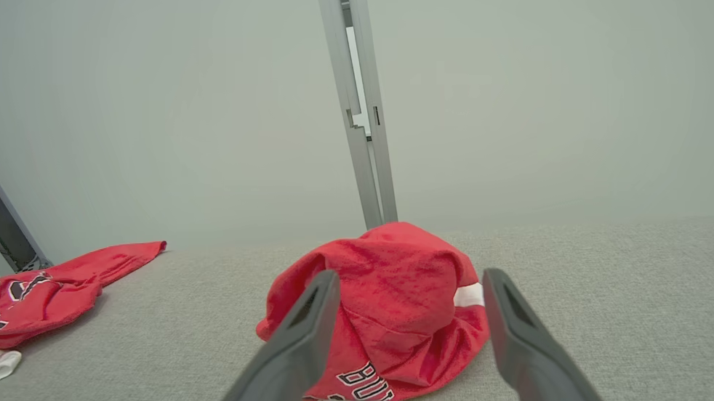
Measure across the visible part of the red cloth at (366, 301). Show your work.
Actual size ≈ 11.3 cm
Opposite edges: (346, 239), (398, 400)
Apparent size = √((398 - 346)² + (400 - 239)²) = 169 px
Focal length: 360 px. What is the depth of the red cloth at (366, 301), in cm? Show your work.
Distance = focal length × actual size / apparent size = 360 × 11.3 / 169 = 24.1 cm
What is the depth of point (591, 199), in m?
0.717
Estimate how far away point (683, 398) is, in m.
0.221
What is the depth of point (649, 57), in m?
0.590
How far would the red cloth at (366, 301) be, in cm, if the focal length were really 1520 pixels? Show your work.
Distance = focal length × actual size / apparent size = 1520 × 11.3 / 169 = 101.6 cm
